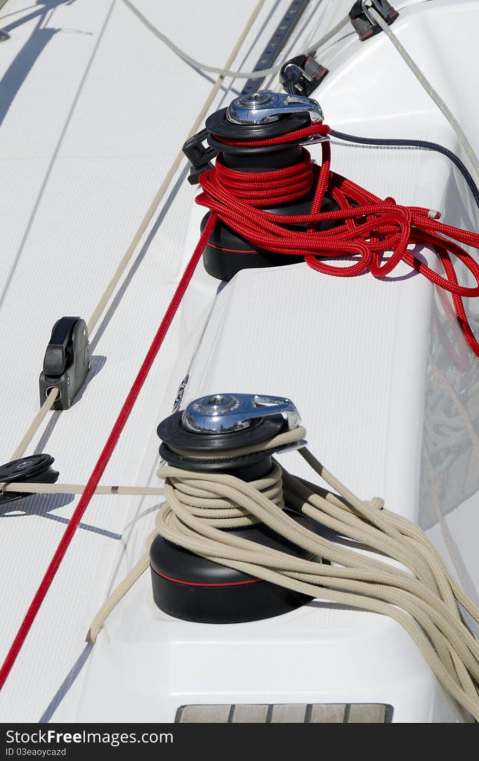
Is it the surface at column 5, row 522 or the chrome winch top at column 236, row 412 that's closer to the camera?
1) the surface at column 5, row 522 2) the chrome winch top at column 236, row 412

2)

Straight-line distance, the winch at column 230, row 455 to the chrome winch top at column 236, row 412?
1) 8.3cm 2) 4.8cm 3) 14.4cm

2)

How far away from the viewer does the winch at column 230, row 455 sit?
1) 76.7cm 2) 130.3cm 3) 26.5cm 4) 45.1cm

2)

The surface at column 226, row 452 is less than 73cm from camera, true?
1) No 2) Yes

1)

